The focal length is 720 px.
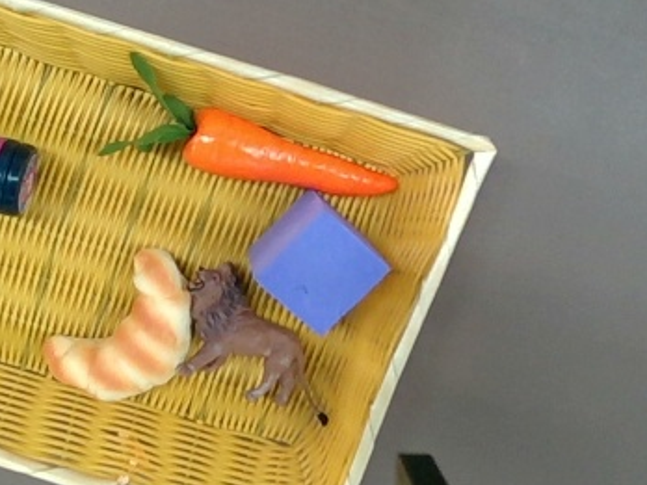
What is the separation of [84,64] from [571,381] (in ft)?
1.346

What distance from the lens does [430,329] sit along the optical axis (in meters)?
0.531

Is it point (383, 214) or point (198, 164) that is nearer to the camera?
point (198, 164)

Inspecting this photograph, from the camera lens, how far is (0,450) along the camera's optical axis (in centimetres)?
44.8

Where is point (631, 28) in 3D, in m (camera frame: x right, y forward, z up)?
(0.203, 0.494, 0.142)

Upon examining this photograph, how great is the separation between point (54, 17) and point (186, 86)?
0.291ft

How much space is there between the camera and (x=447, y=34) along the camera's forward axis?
48.0 cm

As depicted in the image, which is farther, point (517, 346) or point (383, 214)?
point (517, 346)

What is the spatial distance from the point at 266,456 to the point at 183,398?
0.237ft

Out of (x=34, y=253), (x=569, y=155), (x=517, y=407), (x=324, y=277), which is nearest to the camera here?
(x=324, y=277)

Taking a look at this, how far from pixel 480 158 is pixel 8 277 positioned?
32.3cm

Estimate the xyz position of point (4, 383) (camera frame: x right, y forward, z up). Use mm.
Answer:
(-223, 485, -99)

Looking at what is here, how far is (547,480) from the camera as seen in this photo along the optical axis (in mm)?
572

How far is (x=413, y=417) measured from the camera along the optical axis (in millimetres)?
547

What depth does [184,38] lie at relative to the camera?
18.09 inches

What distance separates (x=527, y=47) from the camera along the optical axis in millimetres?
489

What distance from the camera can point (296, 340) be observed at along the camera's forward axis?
498mm

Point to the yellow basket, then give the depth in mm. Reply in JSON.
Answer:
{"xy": [158, 51], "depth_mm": 399}
